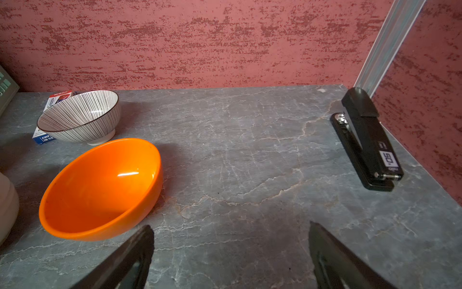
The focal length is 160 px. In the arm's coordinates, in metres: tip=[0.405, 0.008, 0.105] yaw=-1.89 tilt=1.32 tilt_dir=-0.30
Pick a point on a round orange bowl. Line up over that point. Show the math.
Round orange bowl: at (101, 195)
Where the gripper would land: (234, 275)
Gap right in the image ≈ -0.161 m
Gap up in the image ≈ 0.070 m
Image right, in the arm's axes = (cos(yaw), sin(yaw)) = (cos(-1.89), sin(-1.89)) = (-0.314, -0.949)
Image up, in the arm's axes = (-sin(yaw), cos(yaw)) = (0.949, -0.314)
Move = gap right * image right + gap up * image up = -0.161 * (-0.314, -0.949) + 0.070 * (0.949, -0.314) = (0.117, 0.131) m
Target = tip + move = (0.405, 0.008) + (0.117, 0.131) = (0.522, 0.139) m
Length of the move = sqrt(0.117^2 + 0.131^2) = 0.176 m
Lined up already (within 0.02 m)? 0.176 >= 0.02, so no
